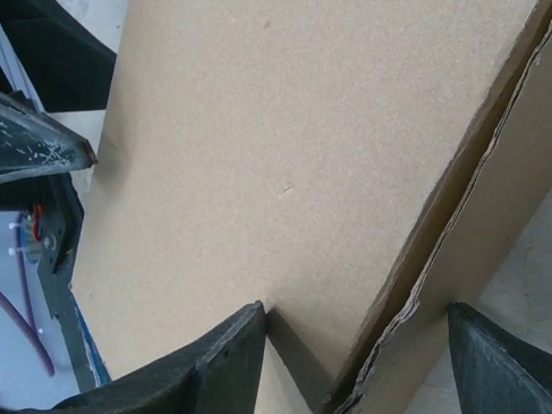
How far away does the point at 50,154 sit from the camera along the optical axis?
8.84 inches

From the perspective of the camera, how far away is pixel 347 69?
0.411 ft

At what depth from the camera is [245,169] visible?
0.531 ft

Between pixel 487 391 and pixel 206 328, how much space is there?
109mm

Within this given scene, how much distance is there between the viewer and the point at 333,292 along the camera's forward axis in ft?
0.422

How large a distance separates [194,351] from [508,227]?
9.3 cm

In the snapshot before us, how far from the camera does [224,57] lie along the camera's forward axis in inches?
6.71

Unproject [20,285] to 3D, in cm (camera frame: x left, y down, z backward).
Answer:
(29.8, 9.3, -64.0)

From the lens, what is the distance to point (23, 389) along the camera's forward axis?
0.628 meters

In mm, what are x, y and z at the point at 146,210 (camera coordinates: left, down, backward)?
(53, 2, -220)

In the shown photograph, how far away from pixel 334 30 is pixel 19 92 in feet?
0.691

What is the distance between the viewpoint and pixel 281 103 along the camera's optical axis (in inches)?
5.77

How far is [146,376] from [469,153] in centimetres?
7.7

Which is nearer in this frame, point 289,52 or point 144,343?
point 289,52

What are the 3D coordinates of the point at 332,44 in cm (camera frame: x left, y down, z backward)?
(-1.5, -4.3, -13.0)

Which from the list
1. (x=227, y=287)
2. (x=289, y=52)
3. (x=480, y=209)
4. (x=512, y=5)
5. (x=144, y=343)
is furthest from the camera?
(x=144, y=343)

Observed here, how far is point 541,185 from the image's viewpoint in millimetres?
133

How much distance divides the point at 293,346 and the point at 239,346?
0.029 m

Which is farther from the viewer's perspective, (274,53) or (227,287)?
(227,287)

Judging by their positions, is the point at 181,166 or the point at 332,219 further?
the point at 181,166

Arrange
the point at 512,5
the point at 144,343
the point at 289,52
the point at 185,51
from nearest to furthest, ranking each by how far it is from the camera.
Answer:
the point at 512,5, the point at 289,52, the point at 185,51, the point at 144,343

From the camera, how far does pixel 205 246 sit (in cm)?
18.1

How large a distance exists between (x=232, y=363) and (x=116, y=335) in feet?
0.510
